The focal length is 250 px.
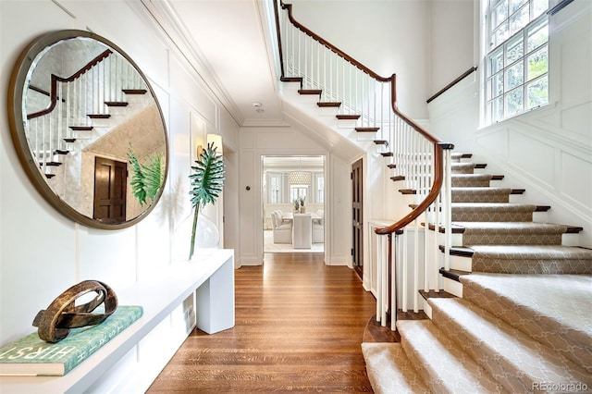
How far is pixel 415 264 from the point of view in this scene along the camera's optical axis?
7.02 feet

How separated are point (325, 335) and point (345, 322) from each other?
35 cm

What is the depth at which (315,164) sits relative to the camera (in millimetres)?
10570

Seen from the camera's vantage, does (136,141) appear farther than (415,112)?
No

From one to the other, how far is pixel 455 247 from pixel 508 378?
4.09 feet

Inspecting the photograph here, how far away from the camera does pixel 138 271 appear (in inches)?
66.7

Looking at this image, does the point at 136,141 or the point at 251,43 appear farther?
the point at 251,43

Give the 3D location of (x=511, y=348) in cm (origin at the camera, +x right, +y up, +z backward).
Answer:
(117, -82, -135)

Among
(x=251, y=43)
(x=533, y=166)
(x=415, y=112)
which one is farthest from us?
(x=415, y=112)

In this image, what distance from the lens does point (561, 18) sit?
8.44 ft

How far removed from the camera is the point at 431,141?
2516 millimetres

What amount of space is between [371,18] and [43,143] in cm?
574

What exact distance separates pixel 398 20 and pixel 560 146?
3.89m

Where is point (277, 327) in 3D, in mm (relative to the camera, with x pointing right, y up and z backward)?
(-186, -1352, -2584)

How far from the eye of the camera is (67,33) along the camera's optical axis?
3.84 feet

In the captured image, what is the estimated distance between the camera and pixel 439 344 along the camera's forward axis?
166cm

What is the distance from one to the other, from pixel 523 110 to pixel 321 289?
11.4ft

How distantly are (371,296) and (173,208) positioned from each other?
2686mm

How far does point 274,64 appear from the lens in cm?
275

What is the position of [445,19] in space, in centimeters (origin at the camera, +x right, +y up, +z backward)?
(276, 328, -462)

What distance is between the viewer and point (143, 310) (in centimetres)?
119

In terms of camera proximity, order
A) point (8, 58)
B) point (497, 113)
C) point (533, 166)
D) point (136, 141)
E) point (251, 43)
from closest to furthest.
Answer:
point (8, 58) < point (136, 141) < point (251, 43) < point (533, 166) < point (497, 113)
